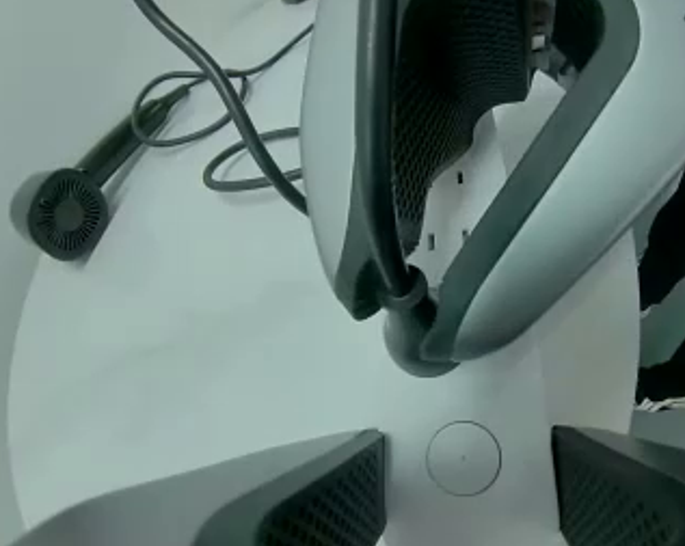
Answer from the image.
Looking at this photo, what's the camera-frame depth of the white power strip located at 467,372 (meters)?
about 0.071 m
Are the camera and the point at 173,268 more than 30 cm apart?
no
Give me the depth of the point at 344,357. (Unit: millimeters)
about 161 mm
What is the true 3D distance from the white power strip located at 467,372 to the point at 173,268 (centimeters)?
about 22.4 cm
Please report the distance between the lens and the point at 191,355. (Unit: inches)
about 8.0 in
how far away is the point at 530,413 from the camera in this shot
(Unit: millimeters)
about 63 mm
